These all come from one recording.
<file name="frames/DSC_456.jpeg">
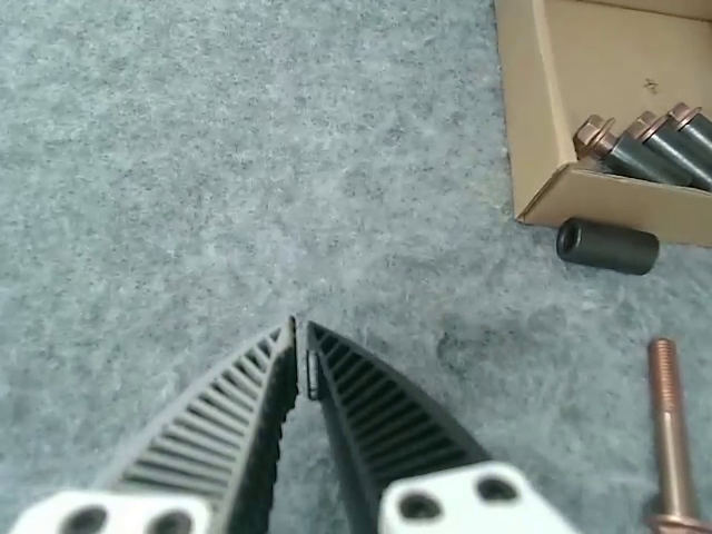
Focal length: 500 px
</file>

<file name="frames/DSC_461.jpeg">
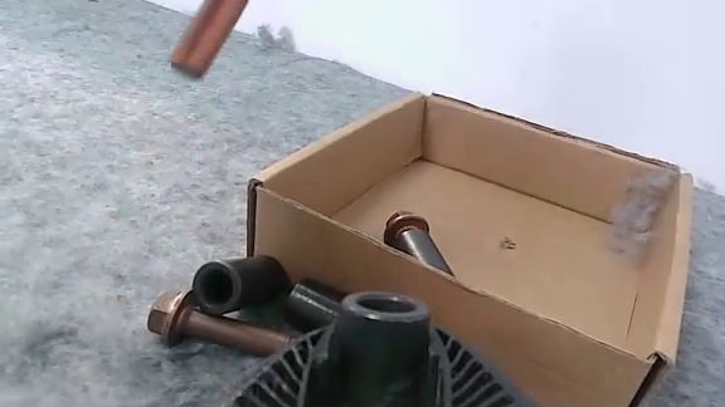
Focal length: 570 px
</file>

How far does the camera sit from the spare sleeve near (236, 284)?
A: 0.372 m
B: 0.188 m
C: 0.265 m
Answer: B
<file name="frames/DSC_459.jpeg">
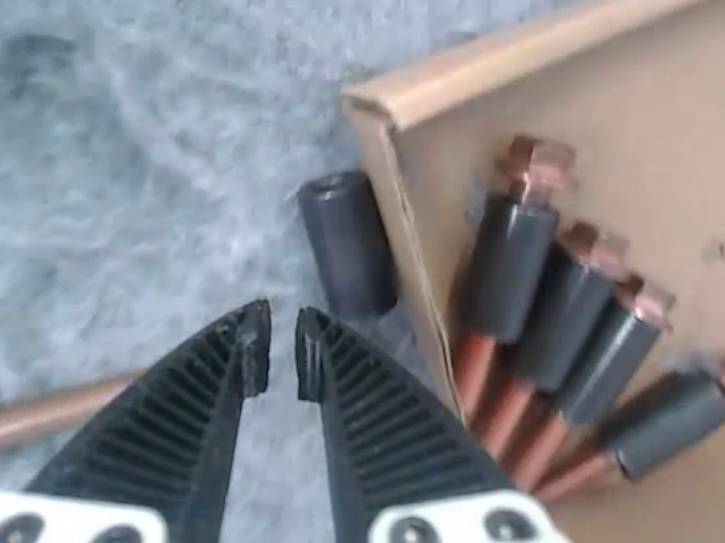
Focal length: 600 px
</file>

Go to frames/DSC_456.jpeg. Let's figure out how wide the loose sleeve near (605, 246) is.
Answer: 0.017 m.
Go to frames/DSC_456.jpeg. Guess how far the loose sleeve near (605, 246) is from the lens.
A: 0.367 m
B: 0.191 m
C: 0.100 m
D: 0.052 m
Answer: B
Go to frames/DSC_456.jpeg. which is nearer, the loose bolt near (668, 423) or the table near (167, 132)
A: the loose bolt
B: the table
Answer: A
